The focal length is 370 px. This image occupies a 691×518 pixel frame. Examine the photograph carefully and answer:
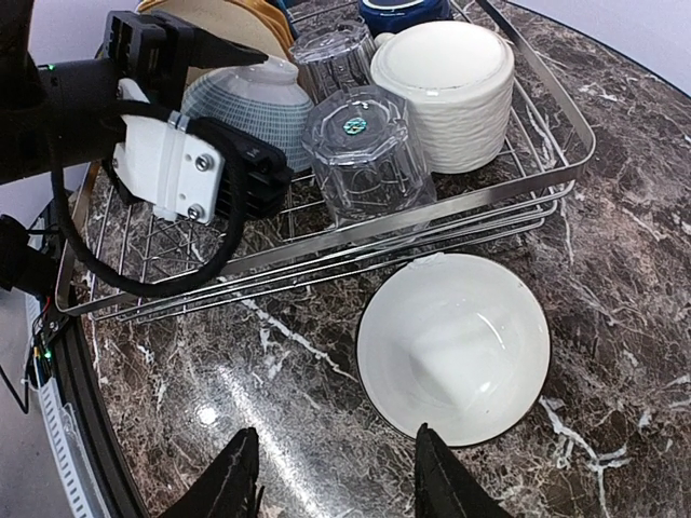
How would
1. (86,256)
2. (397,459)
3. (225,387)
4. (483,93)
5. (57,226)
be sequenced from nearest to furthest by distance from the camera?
(86,256), (483,93), (397,459), (225,387), (57,226)

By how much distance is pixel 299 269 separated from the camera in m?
0.316

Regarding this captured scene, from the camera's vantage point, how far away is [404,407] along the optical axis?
0.193m

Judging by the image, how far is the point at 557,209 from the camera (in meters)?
0.263

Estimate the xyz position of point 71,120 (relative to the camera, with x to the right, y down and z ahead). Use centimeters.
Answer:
(-12.6, -6.7, 13.8)

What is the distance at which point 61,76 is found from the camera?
0.129 meters

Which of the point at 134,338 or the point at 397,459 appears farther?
the point at 134,338

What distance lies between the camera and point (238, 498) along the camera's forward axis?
7.4 cm

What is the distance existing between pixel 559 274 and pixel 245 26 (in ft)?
1.004

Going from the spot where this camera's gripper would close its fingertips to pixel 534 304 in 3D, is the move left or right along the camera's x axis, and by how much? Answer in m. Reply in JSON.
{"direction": "right", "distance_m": 0.108}

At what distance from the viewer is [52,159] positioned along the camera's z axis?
137 millimetres

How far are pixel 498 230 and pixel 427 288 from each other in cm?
9.4

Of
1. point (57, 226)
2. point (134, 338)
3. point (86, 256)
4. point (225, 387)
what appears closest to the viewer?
point (86, 256)

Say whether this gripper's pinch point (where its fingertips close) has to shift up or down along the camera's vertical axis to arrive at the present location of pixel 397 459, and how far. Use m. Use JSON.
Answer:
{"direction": "down", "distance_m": 0.086}

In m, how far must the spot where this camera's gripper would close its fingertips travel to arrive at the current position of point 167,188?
0.130

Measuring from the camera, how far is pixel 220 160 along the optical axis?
0.142 metres

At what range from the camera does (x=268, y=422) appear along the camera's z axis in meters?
0.269

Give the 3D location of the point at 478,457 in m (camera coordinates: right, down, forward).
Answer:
(0.097, 0.133, 0.213)

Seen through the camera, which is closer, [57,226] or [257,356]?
[257,356]

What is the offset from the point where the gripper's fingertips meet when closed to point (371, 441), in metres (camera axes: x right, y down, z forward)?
(0.025, 0.077, 0.146)

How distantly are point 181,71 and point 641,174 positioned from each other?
0.361 meters

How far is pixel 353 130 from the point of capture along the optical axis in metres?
0.210

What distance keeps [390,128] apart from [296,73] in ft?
0.244

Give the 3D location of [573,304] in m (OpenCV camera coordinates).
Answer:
(0.174, 0.033, 0.231)

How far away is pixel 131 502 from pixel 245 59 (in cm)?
39.2

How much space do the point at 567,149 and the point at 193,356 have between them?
389mm
